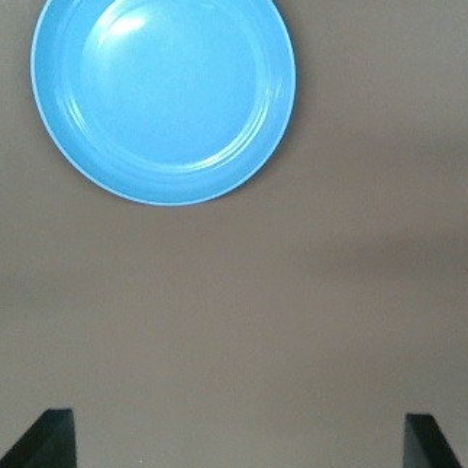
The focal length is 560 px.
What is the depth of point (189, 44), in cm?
44.1
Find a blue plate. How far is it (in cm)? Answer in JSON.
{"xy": [163, 71], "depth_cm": 44.6}
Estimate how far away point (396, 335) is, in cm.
53.0
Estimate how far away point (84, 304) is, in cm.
50.4
